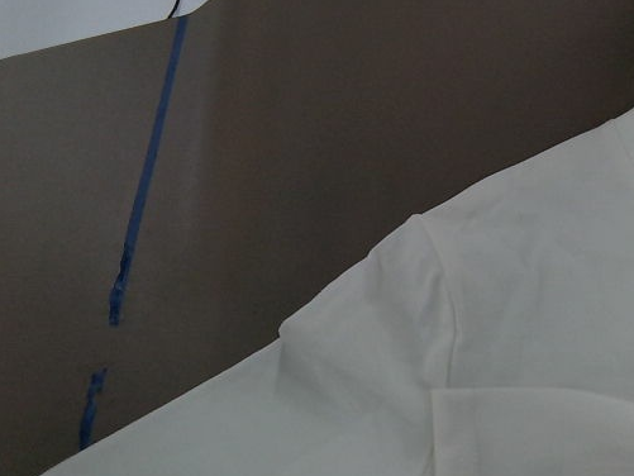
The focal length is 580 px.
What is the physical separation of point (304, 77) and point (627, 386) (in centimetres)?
27.2

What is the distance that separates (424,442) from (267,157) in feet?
0.67

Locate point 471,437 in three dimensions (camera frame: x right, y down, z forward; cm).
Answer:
(7.2, 9.3, 26.6)

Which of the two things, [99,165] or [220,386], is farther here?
[99,165]

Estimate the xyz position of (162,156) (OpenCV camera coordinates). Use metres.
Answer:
(-0.110, -0.058, 0.426)

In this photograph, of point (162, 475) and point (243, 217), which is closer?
point (162, 475)

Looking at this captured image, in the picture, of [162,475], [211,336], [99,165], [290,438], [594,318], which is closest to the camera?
[594,318]

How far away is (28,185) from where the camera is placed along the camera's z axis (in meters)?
0.47

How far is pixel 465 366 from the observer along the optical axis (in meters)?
0.28

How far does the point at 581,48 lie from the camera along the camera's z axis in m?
0.33

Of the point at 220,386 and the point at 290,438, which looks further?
the point at 220,386

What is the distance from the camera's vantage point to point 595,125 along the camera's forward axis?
0.30m

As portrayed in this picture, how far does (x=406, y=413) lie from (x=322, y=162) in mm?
162

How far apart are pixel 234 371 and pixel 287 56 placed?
22.2cm

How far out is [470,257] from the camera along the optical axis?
11.87 inches

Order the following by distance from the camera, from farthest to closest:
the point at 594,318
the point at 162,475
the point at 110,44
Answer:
the point at 110,44, the point at 162,475, the point at 594,318

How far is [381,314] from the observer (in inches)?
12.13

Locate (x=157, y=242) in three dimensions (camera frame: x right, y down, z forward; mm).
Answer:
(-106, 3, 395)

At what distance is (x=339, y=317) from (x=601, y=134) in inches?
6.60

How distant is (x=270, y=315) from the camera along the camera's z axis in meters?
0.34

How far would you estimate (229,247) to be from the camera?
369 millimetres

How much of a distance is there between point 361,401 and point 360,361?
0.068 ft

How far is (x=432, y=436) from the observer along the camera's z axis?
0.27 metres
